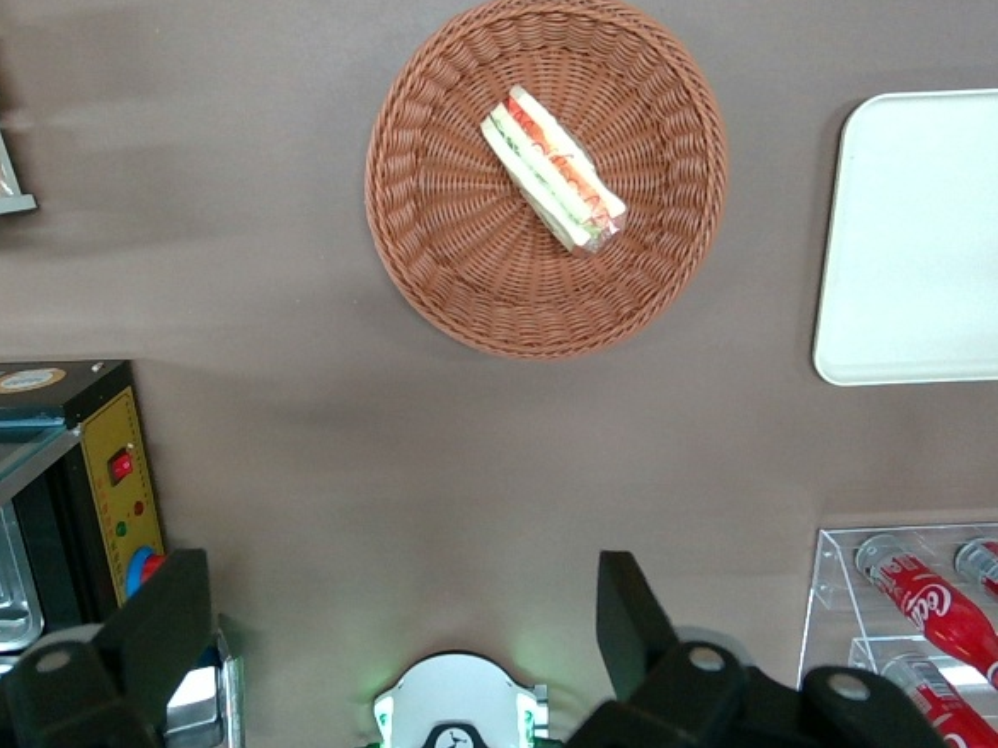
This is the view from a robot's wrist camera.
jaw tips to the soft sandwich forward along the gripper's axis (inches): 14.0
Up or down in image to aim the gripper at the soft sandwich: up
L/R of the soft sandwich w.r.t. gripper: right
